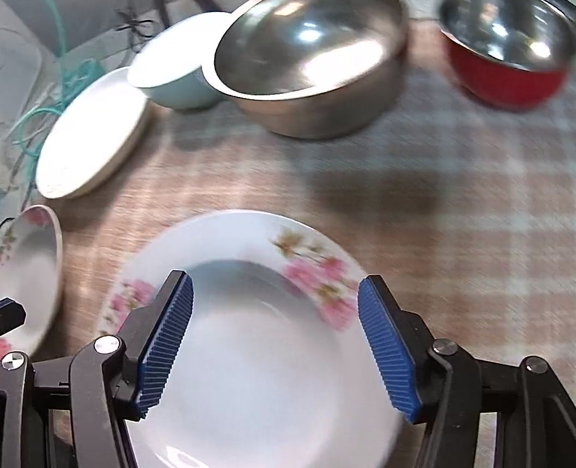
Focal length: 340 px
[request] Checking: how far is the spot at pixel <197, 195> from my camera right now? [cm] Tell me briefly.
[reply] The camera is 25.9 centimeters from the spot at pixel <197, 195>.
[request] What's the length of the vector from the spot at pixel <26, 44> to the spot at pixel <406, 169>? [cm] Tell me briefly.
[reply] My estimate is 73.5 centimeters.
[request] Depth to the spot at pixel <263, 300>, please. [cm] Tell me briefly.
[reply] 19.8 centimeters or so.
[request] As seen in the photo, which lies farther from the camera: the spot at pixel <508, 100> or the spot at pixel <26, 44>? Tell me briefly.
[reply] My answer is the spot at pixel <26, 44>.
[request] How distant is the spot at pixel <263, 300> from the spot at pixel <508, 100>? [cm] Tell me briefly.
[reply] Best guess: 20.5 centimeters.
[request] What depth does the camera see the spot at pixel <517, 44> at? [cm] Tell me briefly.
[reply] Depth: 18.8 centimeters.
